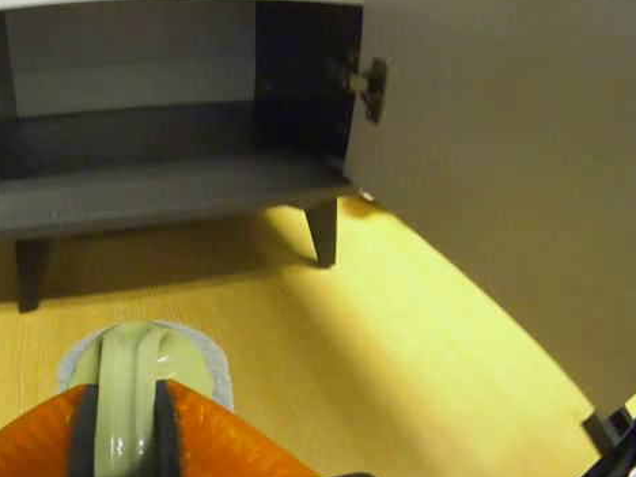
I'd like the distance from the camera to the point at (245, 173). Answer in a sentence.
Looking through the camera, the point at (245, 173) is about 0.402 metres away.
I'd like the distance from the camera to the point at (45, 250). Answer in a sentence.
Looking through the camera, the point at (45, 250) is about 0.353 metres away.
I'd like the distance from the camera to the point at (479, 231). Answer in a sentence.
Looking through the camera, the point at (479, 231) is about 0.300 metres away.
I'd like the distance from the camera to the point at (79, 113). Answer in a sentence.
Looking through the camera, the point at (79, 113) is about 0.476 metres away.
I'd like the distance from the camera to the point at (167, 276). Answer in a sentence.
Looking through the camera, the point at (167, 276) is about 0.446 metres away.
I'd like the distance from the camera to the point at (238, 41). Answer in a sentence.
Looking through the camera, the point at (238, 41) is about 0.541 metres away.
